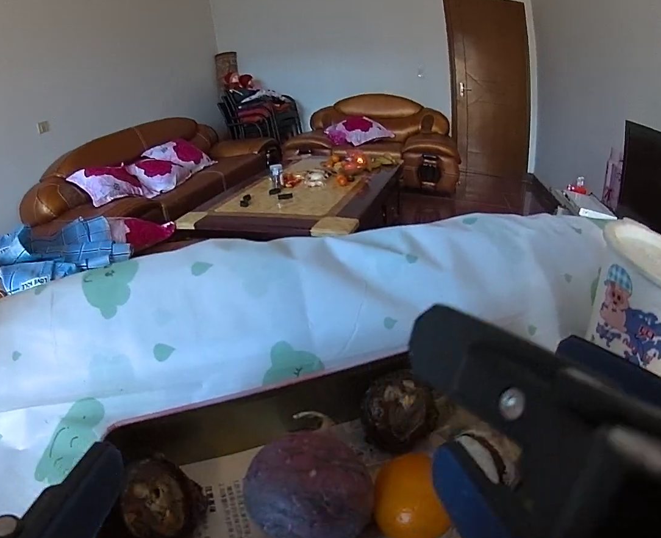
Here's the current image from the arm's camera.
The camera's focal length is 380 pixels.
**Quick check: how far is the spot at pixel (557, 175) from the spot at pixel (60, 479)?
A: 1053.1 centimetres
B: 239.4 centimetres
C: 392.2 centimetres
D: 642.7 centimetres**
C

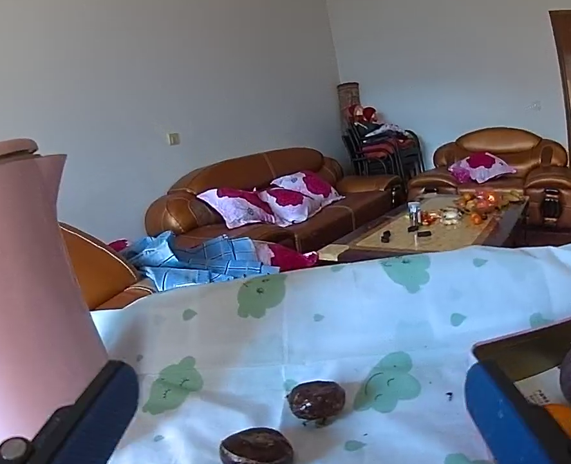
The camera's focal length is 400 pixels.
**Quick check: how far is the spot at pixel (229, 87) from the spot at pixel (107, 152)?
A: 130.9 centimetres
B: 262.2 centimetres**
A

